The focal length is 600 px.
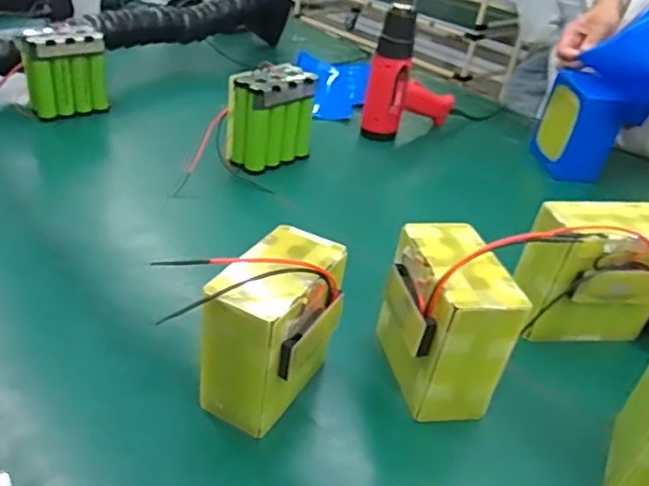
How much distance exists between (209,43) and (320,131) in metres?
0.59

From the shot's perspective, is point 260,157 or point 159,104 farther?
point 159,104

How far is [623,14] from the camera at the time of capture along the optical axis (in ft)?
3.89

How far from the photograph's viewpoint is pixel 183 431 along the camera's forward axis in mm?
559

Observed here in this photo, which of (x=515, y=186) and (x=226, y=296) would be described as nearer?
(x=226, y=296)

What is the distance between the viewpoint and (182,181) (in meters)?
0.94

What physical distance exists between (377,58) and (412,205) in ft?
0.92

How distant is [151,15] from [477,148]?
73.2 centimetres

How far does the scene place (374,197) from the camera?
1.06 m

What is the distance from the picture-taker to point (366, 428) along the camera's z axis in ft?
2.09

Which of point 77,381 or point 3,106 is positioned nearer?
point 77,381

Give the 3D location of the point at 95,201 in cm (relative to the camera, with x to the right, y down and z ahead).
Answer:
(-42.7, -7.7, 109.0)

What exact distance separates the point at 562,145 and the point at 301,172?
1.428 ft

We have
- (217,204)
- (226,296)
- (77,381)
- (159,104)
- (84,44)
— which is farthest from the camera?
(159,104)

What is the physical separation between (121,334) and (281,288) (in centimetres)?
26.7

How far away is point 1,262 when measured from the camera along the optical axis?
2.487ft

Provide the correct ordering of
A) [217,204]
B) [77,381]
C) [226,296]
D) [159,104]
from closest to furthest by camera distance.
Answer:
[226,296] < [77,381] < [217,204] < [159,104]

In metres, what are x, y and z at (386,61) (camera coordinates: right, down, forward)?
(0.101, -0.315, 1.132)

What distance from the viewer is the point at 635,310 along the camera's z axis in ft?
2.45

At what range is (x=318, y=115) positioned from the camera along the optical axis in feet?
4.11

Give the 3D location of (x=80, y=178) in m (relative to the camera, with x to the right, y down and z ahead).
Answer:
(-0.466, -0.124, 1.118)

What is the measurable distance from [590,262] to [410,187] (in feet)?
1.53

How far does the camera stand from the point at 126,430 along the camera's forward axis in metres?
0.55
